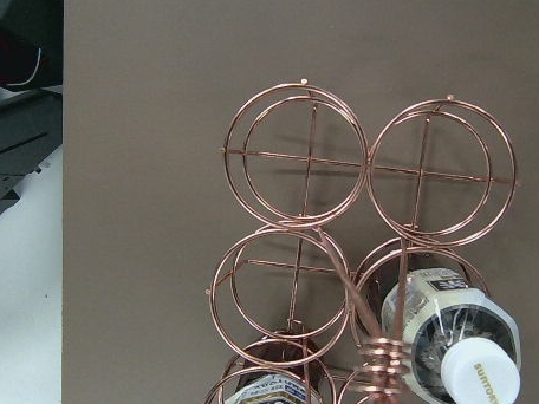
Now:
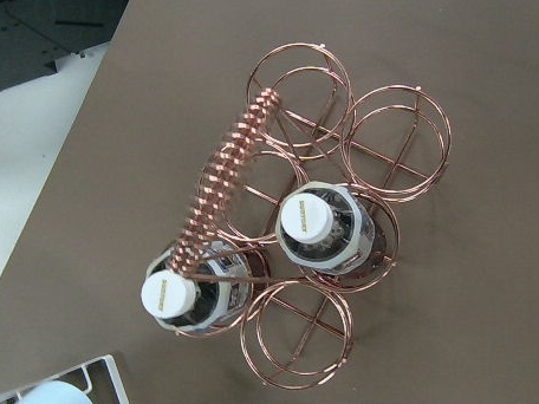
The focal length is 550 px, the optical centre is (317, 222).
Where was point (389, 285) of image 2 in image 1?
hidden
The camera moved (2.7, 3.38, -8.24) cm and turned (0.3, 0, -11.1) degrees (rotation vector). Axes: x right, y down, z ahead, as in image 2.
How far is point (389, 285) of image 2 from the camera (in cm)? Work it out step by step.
In image 1: hidden, so can't triangulate
Depth by eye ≈ 52.2 cm
